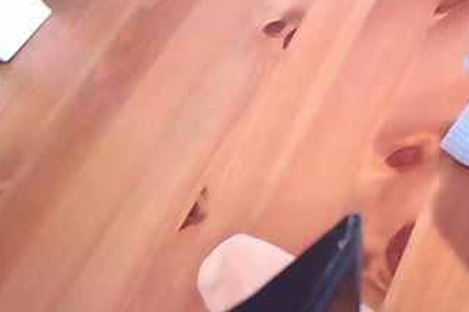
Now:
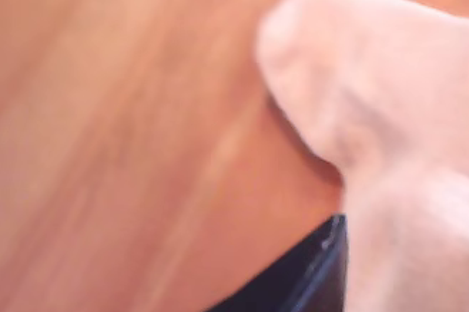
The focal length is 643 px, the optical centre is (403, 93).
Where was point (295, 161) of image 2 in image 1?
out of view
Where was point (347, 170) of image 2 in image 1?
out of view
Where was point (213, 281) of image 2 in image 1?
out of view
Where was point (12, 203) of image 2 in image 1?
out of view
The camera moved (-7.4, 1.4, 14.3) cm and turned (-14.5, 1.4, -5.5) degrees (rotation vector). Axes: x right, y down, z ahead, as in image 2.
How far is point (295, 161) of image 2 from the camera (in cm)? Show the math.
Match in image 1: out of view, so can't triangulate
Depth by eye ~ 22.8 cm
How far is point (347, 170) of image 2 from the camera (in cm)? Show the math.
Match in image 1: out of view, so can't triangulate
Depth by eye ~ 19.2 cm
